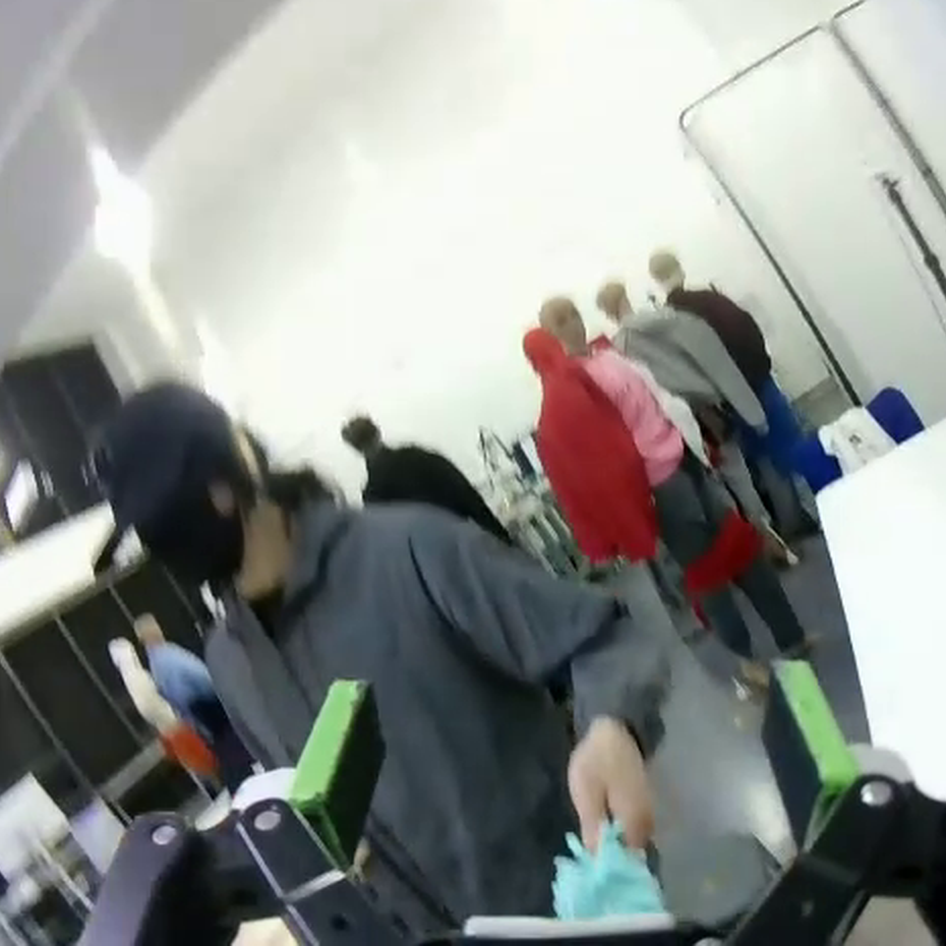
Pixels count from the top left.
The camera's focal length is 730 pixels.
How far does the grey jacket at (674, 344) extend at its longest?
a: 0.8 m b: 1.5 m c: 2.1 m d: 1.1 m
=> a
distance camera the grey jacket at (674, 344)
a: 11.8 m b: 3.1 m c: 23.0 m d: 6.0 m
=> b
